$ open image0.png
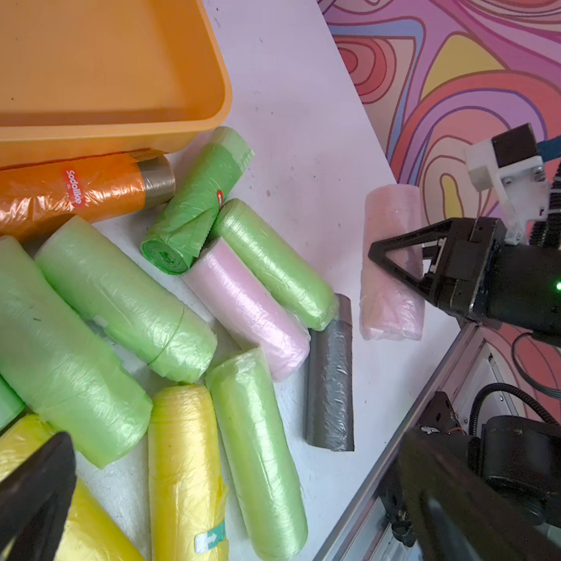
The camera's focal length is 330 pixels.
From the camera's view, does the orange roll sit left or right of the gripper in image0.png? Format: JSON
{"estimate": "left"}
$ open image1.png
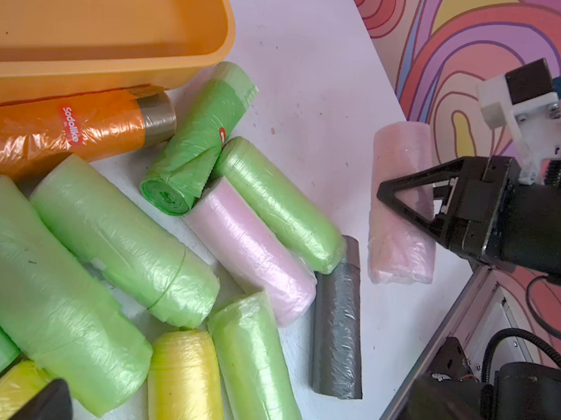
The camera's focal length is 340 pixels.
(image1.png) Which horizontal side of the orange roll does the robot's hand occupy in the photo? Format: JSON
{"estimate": "right"}
